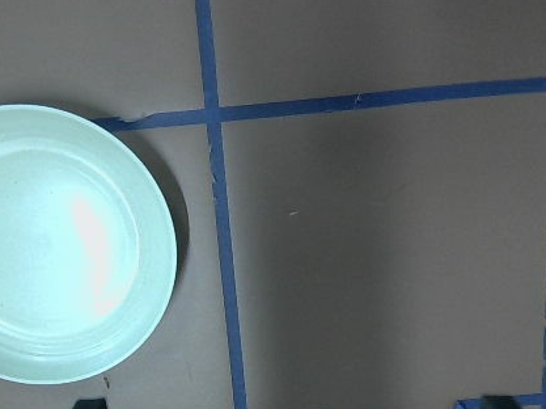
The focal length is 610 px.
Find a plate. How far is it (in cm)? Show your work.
Position in the image: (32, 235)
Edge pixels: (32, 106), (32, 383)
Span in pixels = 383 - 106 = 277 px
Physical span ≈ 19.5 cm
Distance = focal length × physical span / span in pixels = 610 × 19.5 / 277 = 42.9 cm
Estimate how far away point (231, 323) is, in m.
0.46
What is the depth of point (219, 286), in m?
0.45
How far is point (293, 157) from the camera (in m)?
0.42
